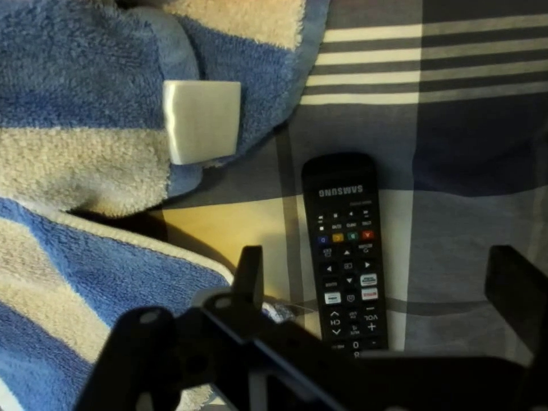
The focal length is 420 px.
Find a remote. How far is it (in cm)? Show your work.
Pixel: (345, 245)
Edge pixels: (311, 256), (382, 251)
Apparent span = sqrt((382 - 311)^2 + (256 - 251)^2) = 71 px
Physical span ≈ 4.2 cm
Distance from the camera = focal length * physical span / apparent span = 420 * 4.2 / 71 = 24.8 cm
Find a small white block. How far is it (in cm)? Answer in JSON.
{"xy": [202, 121], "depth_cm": 18.6}
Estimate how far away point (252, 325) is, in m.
0.103
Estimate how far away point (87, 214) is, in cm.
20.8
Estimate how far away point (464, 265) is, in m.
0.258
